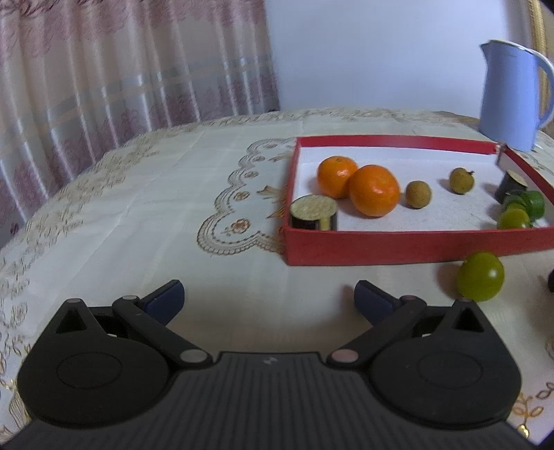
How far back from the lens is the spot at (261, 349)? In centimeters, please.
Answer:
The camera is 13.1 centimeters from the spot at (261, 349).
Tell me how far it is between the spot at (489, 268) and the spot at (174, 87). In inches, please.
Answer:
About 39.5 inches.
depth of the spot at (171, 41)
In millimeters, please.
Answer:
Around 711 millimeters.
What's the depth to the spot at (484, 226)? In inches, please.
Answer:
7.1 inches, roughly.
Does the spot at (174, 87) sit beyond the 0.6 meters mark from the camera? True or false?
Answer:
true
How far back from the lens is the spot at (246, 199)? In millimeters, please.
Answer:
The depth is 267 millimeters.
